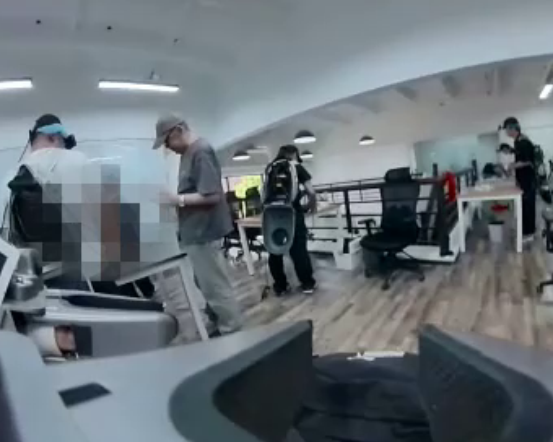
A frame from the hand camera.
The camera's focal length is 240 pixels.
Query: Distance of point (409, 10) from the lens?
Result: 194.9 centimeters
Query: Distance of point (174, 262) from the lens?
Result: 177.4 centimeters
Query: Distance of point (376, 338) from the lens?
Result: 154.5 centimeters
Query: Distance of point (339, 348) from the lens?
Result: 157.6 centimeters
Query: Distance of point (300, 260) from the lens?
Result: 253.1 centimeters
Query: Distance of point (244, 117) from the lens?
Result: 442.3 centimeters
